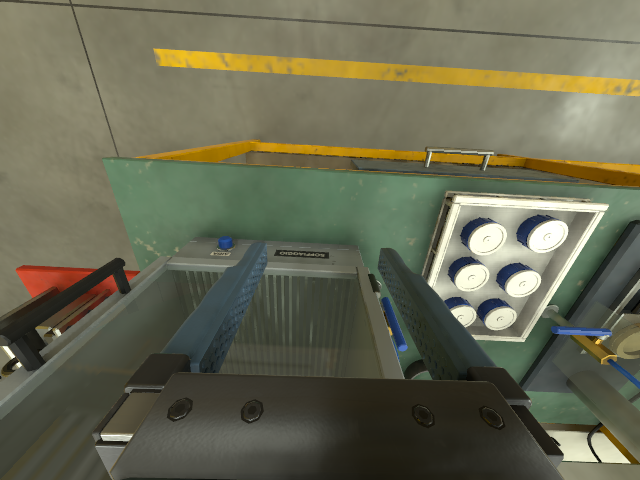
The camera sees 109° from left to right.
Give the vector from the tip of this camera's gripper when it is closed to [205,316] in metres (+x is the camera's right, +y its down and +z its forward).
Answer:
(-0.047, 0.018, -0.078)

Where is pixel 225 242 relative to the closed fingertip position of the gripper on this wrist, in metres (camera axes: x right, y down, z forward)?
(-0.157, -0.007, 0.208)

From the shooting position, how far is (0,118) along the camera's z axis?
1.111 metres

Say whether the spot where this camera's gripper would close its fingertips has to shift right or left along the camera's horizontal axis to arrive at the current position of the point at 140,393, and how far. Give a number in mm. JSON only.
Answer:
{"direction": "left", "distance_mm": 49}

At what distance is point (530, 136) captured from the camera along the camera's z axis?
3.682 ft

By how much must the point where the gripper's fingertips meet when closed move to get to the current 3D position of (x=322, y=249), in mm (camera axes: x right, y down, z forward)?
(2, 5, 236)

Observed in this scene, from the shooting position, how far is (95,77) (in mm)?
1035

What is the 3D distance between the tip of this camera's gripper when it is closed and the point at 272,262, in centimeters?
17.8

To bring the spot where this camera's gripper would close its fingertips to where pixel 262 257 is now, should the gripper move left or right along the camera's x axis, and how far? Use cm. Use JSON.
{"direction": "left", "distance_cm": 4.0}

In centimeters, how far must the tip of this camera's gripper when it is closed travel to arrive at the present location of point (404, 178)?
26.9

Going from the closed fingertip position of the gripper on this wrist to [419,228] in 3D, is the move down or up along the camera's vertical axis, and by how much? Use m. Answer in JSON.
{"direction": "up", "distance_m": 0.032}

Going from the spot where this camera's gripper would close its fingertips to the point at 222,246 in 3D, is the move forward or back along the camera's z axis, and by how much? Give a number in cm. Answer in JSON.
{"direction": "forward", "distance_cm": 21.1}

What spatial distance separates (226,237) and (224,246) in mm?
16

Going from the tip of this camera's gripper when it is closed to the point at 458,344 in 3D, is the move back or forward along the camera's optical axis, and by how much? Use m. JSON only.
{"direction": "back", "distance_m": 0.086}

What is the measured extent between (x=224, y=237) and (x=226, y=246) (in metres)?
0.016

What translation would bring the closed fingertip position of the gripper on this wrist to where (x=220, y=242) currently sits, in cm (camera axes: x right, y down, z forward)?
(-16.5, -0.7, 20.8)

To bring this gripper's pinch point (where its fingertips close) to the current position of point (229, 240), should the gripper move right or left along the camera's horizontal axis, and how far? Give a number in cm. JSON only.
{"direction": "left", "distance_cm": 15.2}

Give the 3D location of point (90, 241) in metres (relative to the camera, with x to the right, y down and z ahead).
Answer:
(-1.394, 0.009, 1.398)

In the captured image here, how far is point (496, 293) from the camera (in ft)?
1.514

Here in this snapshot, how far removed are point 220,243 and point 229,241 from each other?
1.4cm
